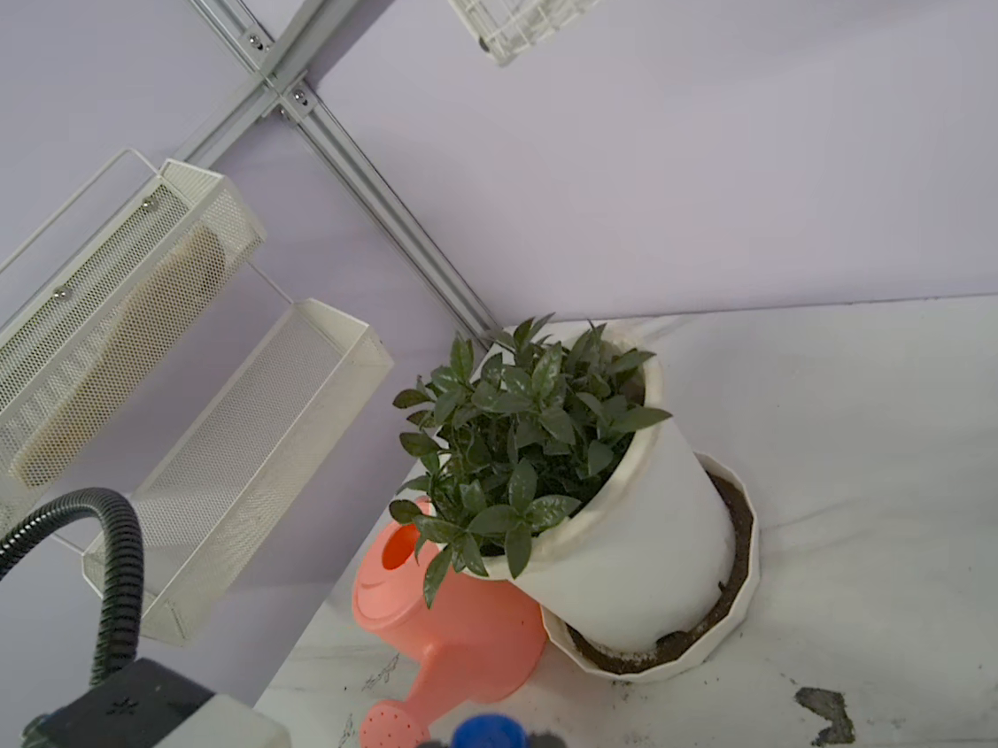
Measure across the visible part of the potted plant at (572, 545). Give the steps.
Actual size: about 19.9 cm
Endpoints: (490, 349), (618, 652)
Size in pixels = sqrt((618 - 490)^2 + (652 - 349)^2) = 329 px
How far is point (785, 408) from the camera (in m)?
0.428
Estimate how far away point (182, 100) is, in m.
0.596
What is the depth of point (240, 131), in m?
0.619
